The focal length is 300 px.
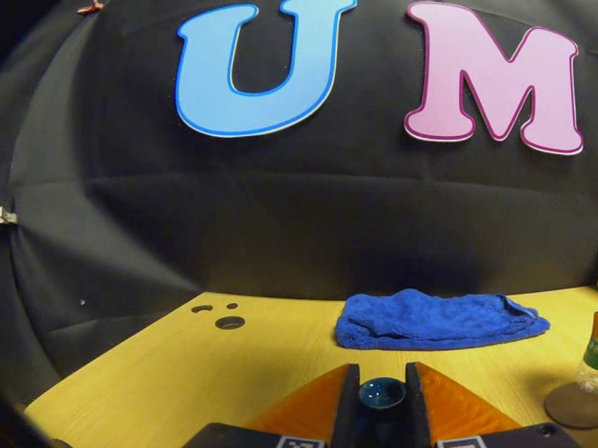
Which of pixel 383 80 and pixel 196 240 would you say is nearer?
pixel 383 80

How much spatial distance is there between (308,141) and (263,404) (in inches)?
16.17

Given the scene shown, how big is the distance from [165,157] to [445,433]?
564mm

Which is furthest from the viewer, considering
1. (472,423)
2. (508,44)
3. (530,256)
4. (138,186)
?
(138,186)

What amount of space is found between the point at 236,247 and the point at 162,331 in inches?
9.13

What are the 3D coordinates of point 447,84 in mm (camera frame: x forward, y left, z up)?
(355, -214, 253)

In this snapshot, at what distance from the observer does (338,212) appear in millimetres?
468

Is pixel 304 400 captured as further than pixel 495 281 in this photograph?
No

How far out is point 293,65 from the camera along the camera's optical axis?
1.281 feet

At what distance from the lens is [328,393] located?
10.7cm

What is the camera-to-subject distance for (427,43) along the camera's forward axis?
340mm

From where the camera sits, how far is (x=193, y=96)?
420 mm

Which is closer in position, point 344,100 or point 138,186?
point 344,100

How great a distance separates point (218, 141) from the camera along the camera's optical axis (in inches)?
17.98

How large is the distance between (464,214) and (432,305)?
195mm

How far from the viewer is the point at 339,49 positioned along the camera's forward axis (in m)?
0.376

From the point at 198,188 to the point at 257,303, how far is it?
0.939ft

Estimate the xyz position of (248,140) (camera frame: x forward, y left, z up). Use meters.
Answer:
(0.446, 0.088, 0.151)

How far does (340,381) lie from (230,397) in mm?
236

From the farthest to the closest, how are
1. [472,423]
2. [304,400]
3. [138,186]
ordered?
[138,186] > [304,400] > [472,423]

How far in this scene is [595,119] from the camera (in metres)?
0.277

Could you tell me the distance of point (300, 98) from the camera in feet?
1.321

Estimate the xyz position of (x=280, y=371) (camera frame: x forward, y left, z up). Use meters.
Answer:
(0.333, 0.036, -0.216)
